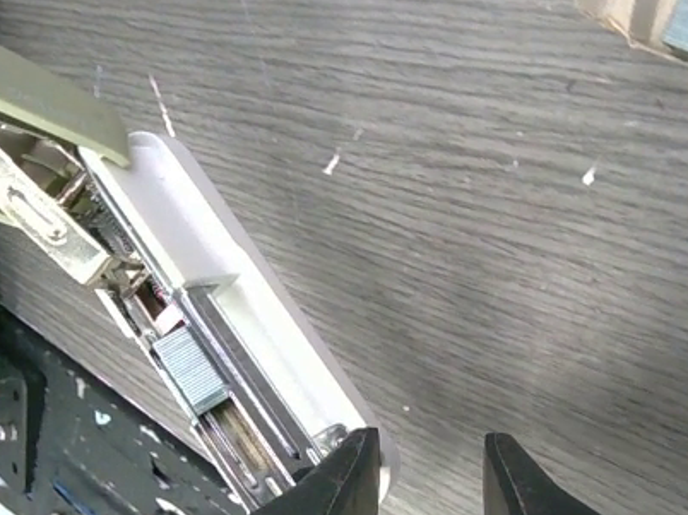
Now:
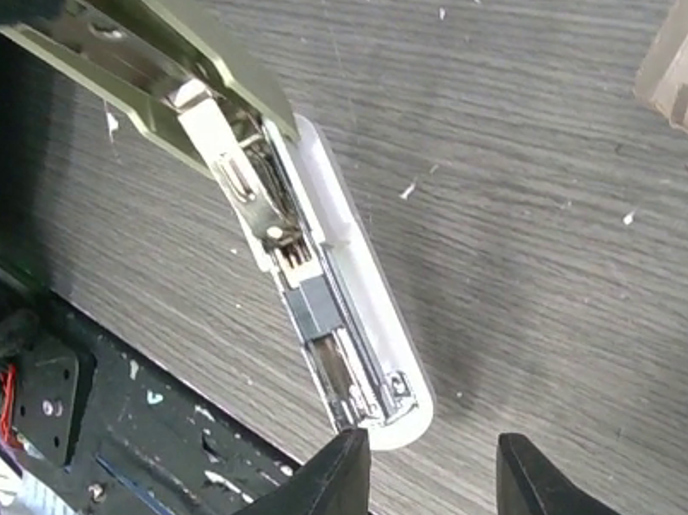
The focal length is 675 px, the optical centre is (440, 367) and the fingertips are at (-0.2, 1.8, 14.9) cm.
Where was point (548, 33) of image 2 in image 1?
out of view
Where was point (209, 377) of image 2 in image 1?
[151, 393]
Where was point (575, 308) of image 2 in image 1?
[532, 297]
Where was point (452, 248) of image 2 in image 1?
[386, 231]
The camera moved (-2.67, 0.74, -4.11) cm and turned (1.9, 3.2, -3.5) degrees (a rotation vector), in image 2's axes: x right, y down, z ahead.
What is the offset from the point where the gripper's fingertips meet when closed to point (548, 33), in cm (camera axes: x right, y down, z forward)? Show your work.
In image 1: out of view, so can't triangulate
Estimated depth: about 19.8 cm
Right of the camera = (x - centre x) * depth / focal length = (548 - 440) * 19.8 / 675 = 3.2 cm
Down from the camera = (y - centre y) * depth / focal length = (33 - 367) * 19.8 / 675 = -9.8 cm
Offset = (right, down, depth) - fingertips = (3.2, -9.8, 19.8) - (-0.2, 1.8, 14.9) = (3.4, -11.6, 4.9) cm
Between the fingers? no
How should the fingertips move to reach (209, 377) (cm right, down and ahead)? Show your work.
In image 1: (151, 393)
Lens distortion: small
With the camera's turn undone = (151, 393) rotated by (-1.9, -3.2, 3.5) degrees = (103, 397)
Parallax in x = 103 - 209 = -106 px
Pixels from centre = 103 - 440 = -337 px
Depth = (focal length * move right - pixels from centre * move ahead) / parallax = (675 * (-2.67) - (-337) * (-4.11)) / (-106) = (-1802.25 - 1385.07) / (-106) = -3187.32 / (-106) = 30.1 cm
Right of the camera = (x - centre x) * depth / focal length = (209 - 440) * 30.1 / 675 = -10.3 cm
Down from the camera = (y - centre y) * depth / focal length = (377 - 367) * 30.1 / 675 = 0.4 cm
Offset = (right, down, depth) - fingertips = (-10.3, 0.4, 30.1) - (-0.2, 1.8, 14.9) = (-10.1, -1.4, 15.2) cm
Between the fingers? no
